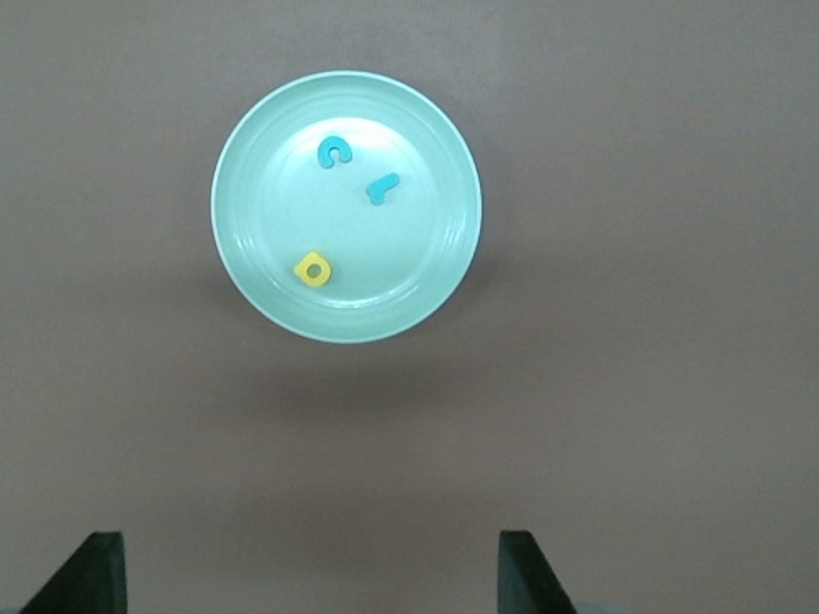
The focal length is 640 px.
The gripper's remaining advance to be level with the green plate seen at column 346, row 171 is 32.3 cm.
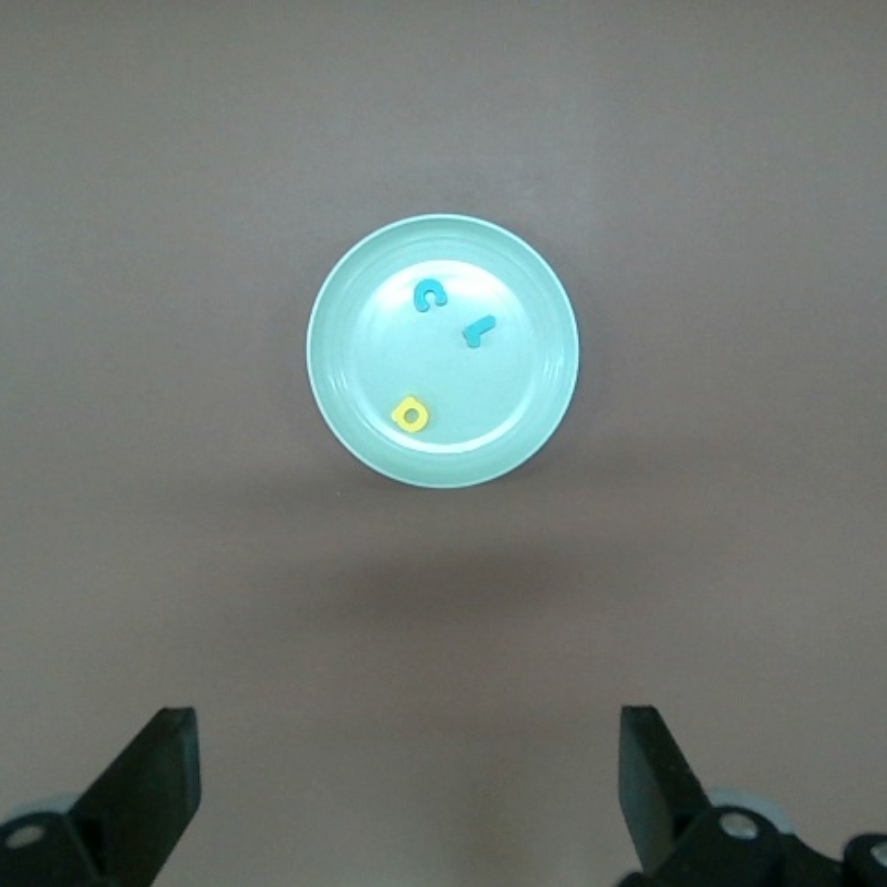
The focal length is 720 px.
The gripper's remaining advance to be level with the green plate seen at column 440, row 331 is 38.4 cm.
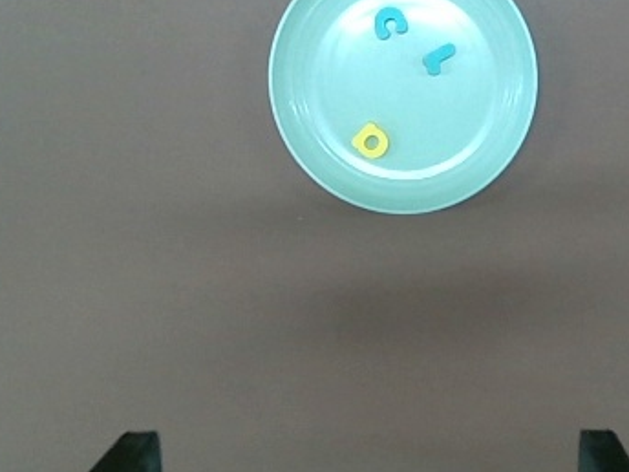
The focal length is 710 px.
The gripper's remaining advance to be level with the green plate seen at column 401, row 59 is 38.4 cm.
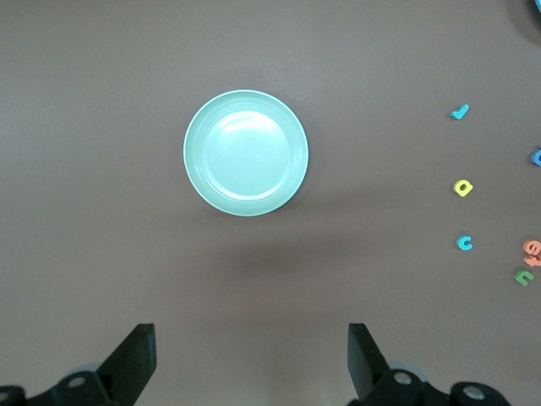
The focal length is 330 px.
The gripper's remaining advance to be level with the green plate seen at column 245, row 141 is 38.0 cm.
